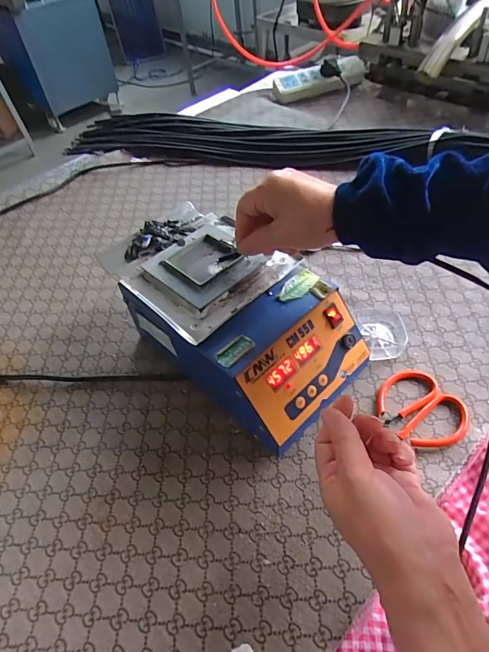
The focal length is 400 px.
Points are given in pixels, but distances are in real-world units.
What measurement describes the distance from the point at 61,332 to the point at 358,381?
34.8cm

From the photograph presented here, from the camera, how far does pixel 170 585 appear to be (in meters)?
0.318

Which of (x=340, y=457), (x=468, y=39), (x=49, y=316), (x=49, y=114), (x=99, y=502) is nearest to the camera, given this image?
(x=340, y=457)

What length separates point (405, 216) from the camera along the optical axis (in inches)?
11.32

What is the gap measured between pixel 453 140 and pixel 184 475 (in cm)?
60.0

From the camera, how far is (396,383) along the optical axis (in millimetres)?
417

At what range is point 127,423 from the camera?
406 millimetres

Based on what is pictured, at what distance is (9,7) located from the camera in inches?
66.56

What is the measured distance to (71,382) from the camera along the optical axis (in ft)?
1.417

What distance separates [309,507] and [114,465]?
18.5cm

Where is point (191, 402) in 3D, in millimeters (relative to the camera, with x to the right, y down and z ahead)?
(-55, 80, 416)

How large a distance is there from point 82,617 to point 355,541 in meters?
0.221

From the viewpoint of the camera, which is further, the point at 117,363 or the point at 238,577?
the point at 117,363

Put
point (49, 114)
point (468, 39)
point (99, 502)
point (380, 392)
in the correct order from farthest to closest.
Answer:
point (49, 114) → point (468, 39) → point (380, 392) → point (99, 502)

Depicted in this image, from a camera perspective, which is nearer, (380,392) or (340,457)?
(340,457)

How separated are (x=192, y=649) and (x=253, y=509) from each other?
0.347ft

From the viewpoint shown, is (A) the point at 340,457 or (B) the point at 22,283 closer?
(A) the point at 340,457

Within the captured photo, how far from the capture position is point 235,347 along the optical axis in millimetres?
345

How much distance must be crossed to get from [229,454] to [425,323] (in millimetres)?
268

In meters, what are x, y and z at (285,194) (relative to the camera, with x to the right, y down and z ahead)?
(0.033, -0.105, 0.318)

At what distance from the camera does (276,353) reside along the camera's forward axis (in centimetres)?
35.4

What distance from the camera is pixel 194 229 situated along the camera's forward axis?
44.4 cm

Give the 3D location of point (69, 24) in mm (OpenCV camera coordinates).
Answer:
(-800, -1378, 1832)
